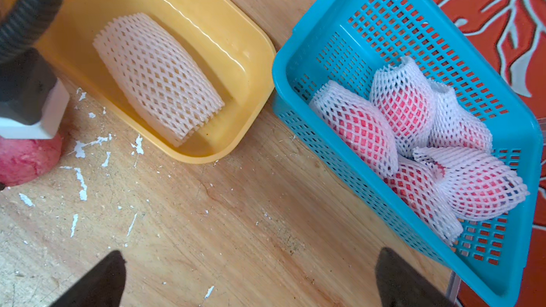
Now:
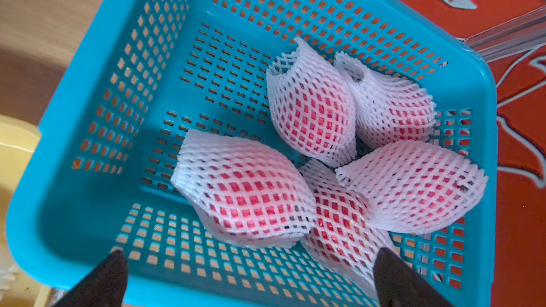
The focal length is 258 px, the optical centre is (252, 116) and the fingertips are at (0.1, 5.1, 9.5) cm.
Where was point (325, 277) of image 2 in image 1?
[398, 204]
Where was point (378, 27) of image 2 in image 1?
[460, 68]
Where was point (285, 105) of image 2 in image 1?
[383, 93]
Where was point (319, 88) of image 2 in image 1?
[413, 88]
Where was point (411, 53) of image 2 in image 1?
[479, 96]
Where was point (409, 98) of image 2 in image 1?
[474, 124]
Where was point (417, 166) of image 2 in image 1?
[476, 158]
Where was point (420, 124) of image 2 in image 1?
[479, 144]
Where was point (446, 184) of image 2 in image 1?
[498, 175]
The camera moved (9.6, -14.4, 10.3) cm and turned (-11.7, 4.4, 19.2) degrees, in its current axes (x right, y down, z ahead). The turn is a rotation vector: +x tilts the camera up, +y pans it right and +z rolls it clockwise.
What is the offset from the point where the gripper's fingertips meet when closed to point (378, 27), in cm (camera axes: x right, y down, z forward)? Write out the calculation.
Match in image 1: (460, 68)
Lens distortion: small
Corrected for the turn = (460, 68) rotated by (11.7, -4.4, -19.2) degrees = (409, -51)
Parallax in y = -51 - 27 = -78 px
Pixels from centre = -51 - 116 = -167 px
Depth = (focal length * move down - pixels from centre * move ahead) / parallax = (258 * (-14.4) - (-167) * 10.3) / (-78) = (-3715.2 - (-1720.1)) / (-78) = -1995.1 / (-78) = 25.6 cm
Right of the camera: about 12.5 cm
Down from the camera: about -8.2 cm
From the fingertips = (right, down, depth) - fingertips = (12.5, -8.2, 25.6) - (0.1, 5.1, 9.5) = (12.4, -13.3, 16.1) cm
Between the fingers? no
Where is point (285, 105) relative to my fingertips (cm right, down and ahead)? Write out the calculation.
Match in image 1: (383, 93)
Lens distortion: small
Corrected for the turn = (383, 93) rotated by (11.7, -4.4, -19.2) degrees = (342, 0)
Parallax in y = 0 - 105 = -105 px
Pixels from centre = 0 - 116 = -116 px
Depth = (focal length * move down - pixels from centre * move ahead) / parallax = (258 * (-14.4) - (-116) * 10.3) / (-105) = (-3715.2 - (-1194.8)) / (-105) = -2520.4 / (-105) = 24.0 cm
Right of the camera = (x - centre x) * depth / focal length = (285 - 252) * 24.0 / 258 = 3.1 cm
Down from the camera = (y - centre y) * depth / focal length = (105 - 116) * 24.0 / 258 = -1.0 cm
From the fingertips = (right, down, depth) - fingertips = (3.1, -1.0, 24.0) - (0.1, 5.1, 9.5) = (3.0, -6.1, 14.5) cm
Between the fingers? no
